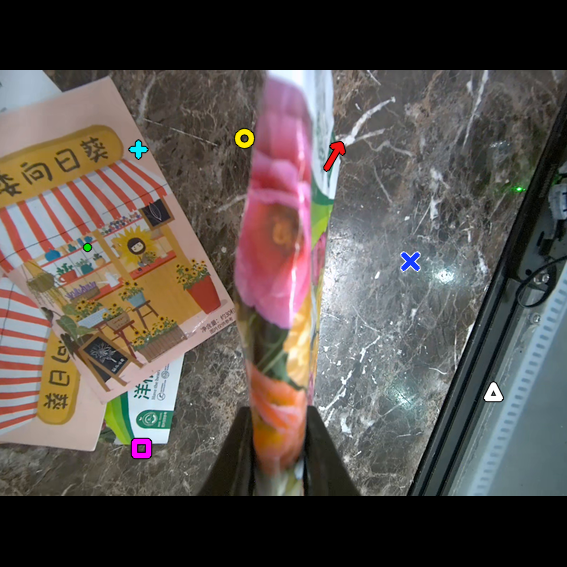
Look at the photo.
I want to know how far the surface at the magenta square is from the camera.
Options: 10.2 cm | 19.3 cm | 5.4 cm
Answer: 19.3 cm
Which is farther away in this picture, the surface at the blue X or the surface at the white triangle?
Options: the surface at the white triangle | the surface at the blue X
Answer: the surface at the white triangle
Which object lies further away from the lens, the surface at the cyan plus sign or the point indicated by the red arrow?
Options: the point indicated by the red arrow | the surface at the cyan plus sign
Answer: the point indicated by the red arrow
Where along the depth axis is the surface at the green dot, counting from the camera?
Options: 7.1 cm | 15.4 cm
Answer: 15.4 cm
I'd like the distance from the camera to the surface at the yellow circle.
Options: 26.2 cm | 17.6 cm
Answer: 17.6 cm
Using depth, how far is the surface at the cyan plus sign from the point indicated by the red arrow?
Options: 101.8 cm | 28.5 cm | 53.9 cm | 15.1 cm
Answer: 15.1 cm
